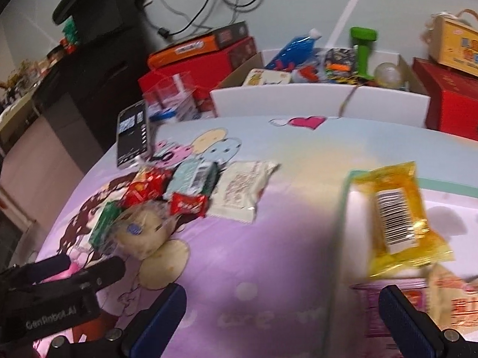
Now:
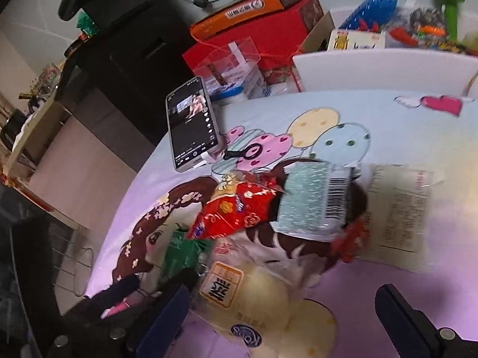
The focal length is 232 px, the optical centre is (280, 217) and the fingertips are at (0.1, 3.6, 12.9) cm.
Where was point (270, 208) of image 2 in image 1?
[163, 186]
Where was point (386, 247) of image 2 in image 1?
[225, 206]
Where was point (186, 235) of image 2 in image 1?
[115, 204]
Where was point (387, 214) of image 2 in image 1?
[228, 186]
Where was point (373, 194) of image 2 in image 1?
[224, 175]
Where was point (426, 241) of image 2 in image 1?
[251, 201]
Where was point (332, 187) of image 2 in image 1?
[199, 171]
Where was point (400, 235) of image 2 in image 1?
[234, 198]
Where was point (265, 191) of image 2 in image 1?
[160, 175]
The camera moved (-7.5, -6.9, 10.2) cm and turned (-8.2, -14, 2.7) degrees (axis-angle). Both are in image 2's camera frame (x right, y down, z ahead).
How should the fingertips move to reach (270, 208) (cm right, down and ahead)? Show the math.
In image 1: (163, 186)
Lens distortion: too large to triangulate
Estimated depth: about 17.8 cm
Right of the camera = (x - centre x) * depth / focal length = (270 - 280) * 17.8 / 232 = -0.8 cm
Down from the camera = (y - centre y) * depth / focal length = (208 - 217) * 17.8 / 232 = -0.7 cm
Offset = (right, down, depth) - fingertips = (-0.8, -0.7, 17.8) - (0.1, 3.6, 12.9) = (-0.9, -4.3, 4.9) cm
Between the fingers? no
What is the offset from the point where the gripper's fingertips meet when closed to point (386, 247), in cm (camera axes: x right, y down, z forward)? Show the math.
In image 1: (225, 206)
Lens distortion: too large to triangulate
Estimated depth: about 15.1 cm
Right of the camera: about 7.5 cm
Down from the camera: about 2.1 cm
Offset = (right, down, depth) - fingertips = (7.5, 2.1, 15.1) - (0.1, 3.6, 12.9) = (7.4, -1.5, 2.2) cm
Between the fingers? no
